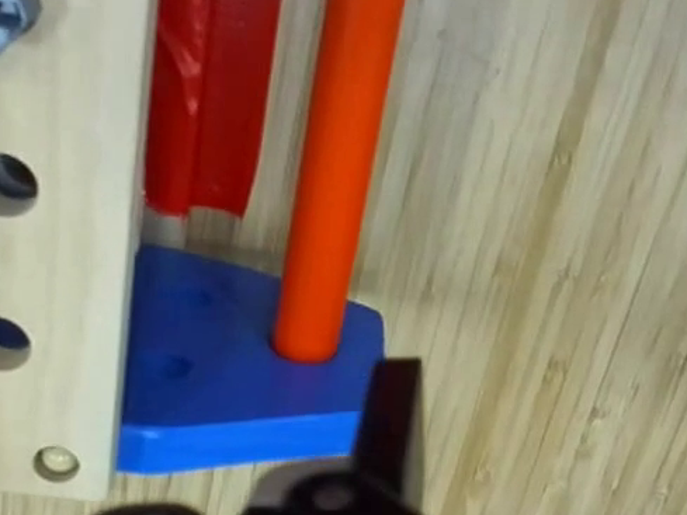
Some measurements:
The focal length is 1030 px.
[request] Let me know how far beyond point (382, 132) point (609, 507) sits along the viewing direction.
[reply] 0.071 m.
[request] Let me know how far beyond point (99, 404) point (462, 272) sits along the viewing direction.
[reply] 0.119 m.
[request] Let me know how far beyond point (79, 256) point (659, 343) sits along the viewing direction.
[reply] 0.148 m.
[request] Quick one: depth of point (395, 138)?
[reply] 0.360 m.
